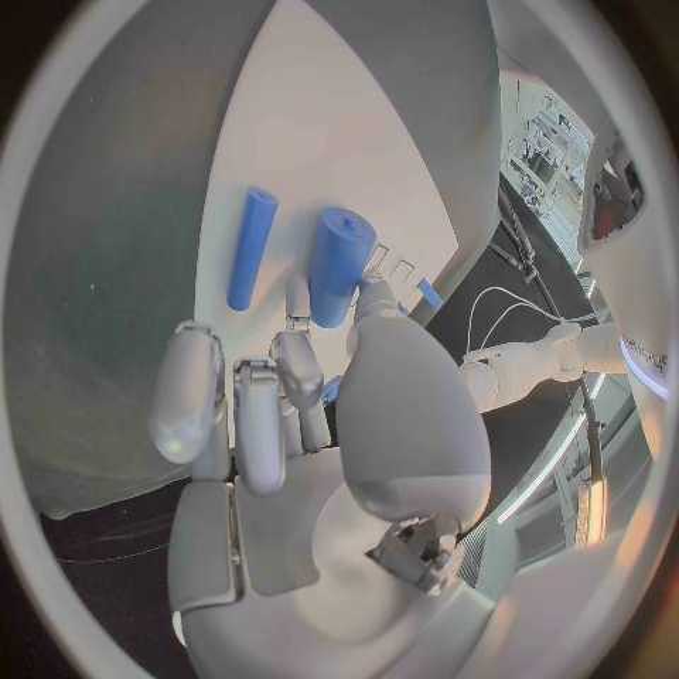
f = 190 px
<question>Can you see whether the surface at column 229, row 221 or the surface at column 328, row 197 is farther from the camera?</question>
<answer>The surface at column 328, row 197.</answer>
<question>Q: distance between the stubby blue cylinder at column 340, row 265 and the surface at column 229, row 221?</question>
<answer>60 mm.</answer>
<question>camera distance: the stubby blue cylinder at column 340, row 265 less than the thinner blue rod at column 252, row 246?</question>
<answer>No.</answer>
<question>Relative to the surface at column 210, row 259, how far back does the surface at column 418, row 242 sit?</question>
<answer>119 mm.</answer>
<question>How far is it from the surface at column 214, row 253 over to the thinner blue rod at column 252, row 246?</question>
<answer>23 mm.</answer>
<question>Checking: how far is the surface at column 224, row 292 from my camera right now?</question>
<answer>97 mm.</answer>
